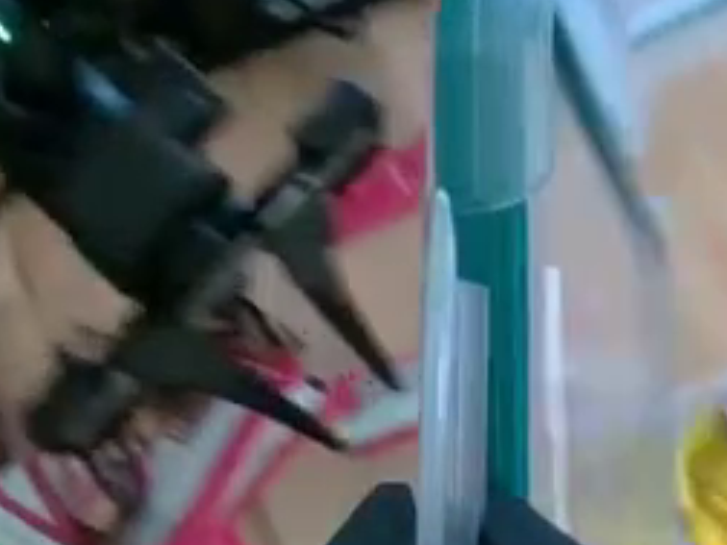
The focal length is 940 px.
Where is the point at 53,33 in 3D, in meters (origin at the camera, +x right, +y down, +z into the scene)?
(-0.111, -0.085, 0.344)

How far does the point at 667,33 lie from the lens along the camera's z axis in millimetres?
521

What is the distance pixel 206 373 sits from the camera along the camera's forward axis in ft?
1.158

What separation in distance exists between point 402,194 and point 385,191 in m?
0.011

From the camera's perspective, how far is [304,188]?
365 mm

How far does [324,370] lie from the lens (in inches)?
19.80

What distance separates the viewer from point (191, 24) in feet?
1.942

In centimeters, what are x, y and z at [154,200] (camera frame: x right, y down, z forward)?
(-7.6, -2.5, 34.4)

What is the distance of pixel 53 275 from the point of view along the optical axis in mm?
561

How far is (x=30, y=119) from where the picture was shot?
13.25 inches

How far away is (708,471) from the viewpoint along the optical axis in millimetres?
402

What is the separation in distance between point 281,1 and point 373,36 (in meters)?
0.063

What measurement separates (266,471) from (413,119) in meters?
0.240

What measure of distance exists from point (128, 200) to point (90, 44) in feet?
0.214

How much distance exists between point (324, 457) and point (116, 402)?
139mm

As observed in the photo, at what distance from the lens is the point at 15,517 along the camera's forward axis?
469 millimetres

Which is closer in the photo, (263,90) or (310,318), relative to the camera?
(310,318)

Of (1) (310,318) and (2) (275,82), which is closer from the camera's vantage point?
(1) (310,318)

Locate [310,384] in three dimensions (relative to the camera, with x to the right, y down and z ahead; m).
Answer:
(-0.029, 0.061, 0.498)

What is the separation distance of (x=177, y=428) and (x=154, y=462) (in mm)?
22
